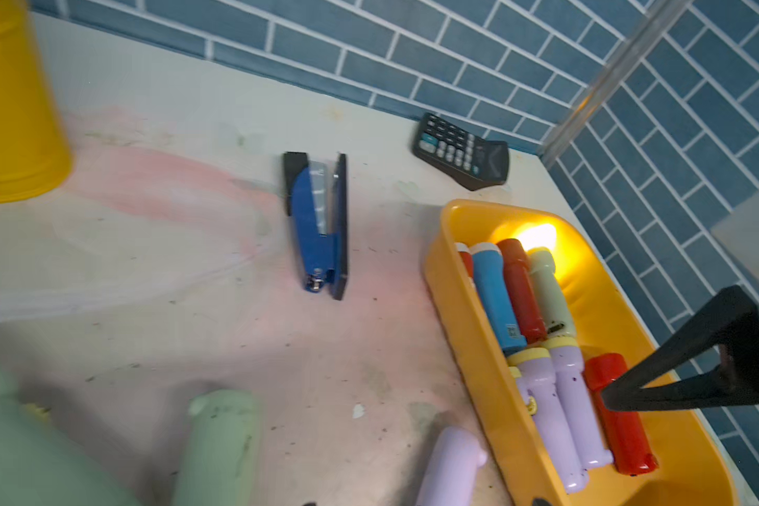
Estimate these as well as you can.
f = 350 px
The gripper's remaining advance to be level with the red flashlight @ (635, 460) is 0.190 m.
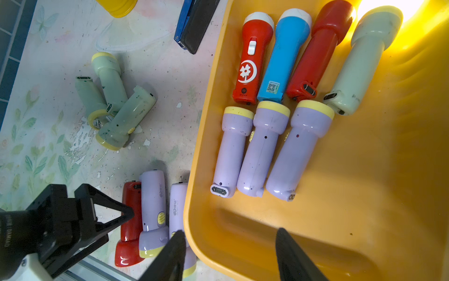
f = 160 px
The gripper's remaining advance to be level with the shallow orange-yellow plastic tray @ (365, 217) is 0.082 m.
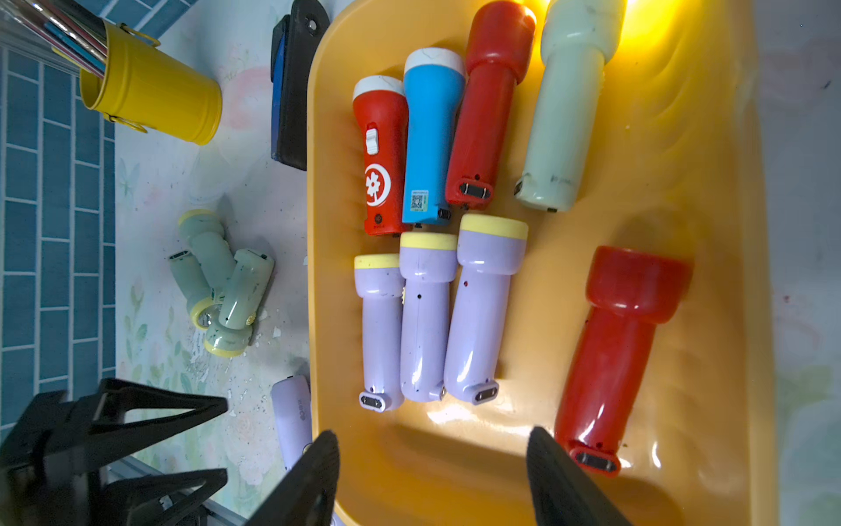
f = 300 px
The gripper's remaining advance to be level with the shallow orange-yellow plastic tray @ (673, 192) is 0.119 m.
